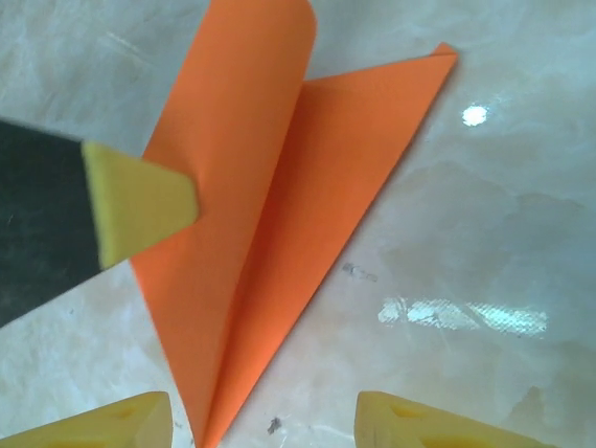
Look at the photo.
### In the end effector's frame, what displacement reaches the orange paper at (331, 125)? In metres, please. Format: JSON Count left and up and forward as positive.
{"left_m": -0.031, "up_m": 0.045, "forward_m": 0.123}

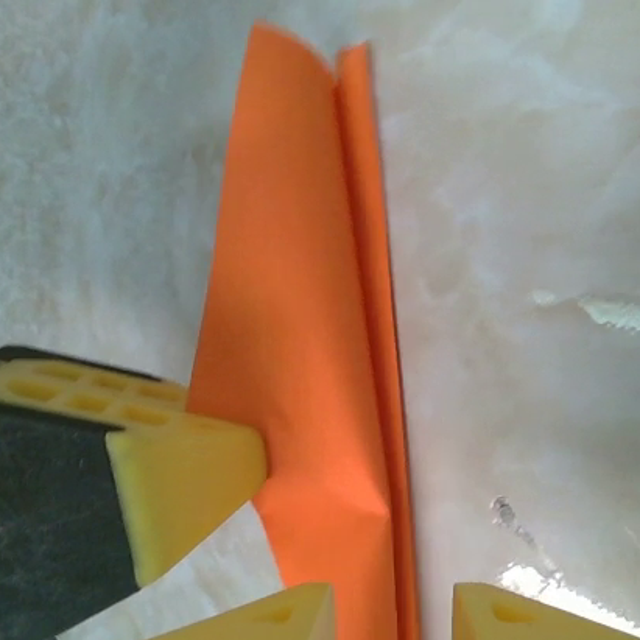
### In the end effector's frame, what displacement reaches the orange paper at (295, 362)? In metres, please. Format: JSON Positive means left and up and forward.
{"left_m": 0.024, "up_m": 0.010, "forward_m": 0.070}

